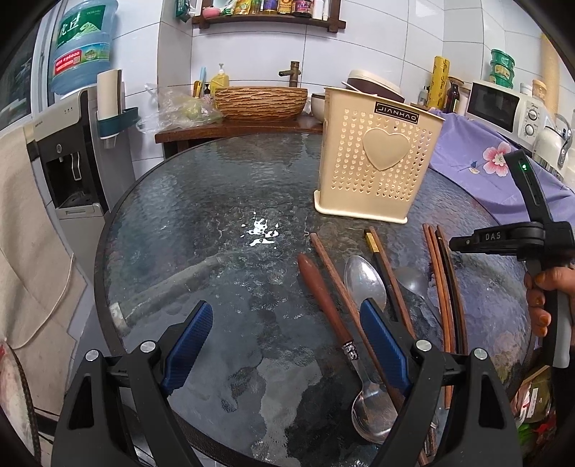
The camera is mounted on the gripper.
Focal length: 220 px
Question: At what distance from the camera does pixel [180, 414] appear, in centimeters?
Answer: 9.7cm

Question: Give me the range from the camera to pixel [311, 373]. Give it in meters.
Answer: 0.131m

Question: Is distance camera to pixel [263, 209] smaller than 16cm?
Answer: no

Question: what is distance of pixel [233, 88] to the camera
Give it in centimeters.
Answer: 63.1cm

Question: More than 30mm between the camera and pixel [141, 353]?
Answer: yes

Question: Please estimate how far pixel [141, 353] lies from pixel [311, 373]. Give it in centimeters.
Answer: 11.1cm

